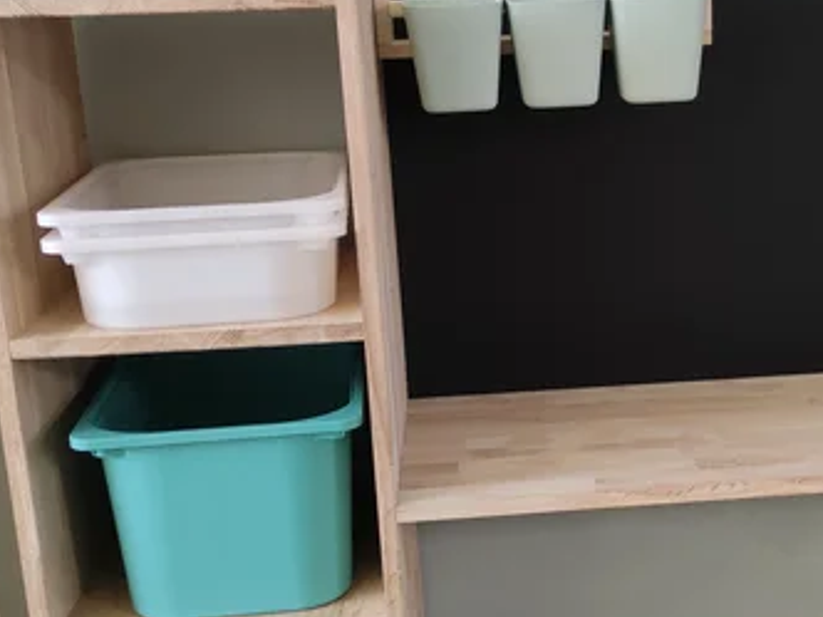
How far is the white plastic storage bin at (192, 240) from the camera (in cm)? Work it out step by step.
Edges: (38, 246), (348, 229)
Physical size ~ 34.8 cm
Apparent size = sqrt((348 - 38)**2 + (246 - 229)**2) = 310 px
Focal length ~ 1410 px
Depth = focal length * physical size / apparent size = 1410 * 34.8 / 310 = 158.3 cm
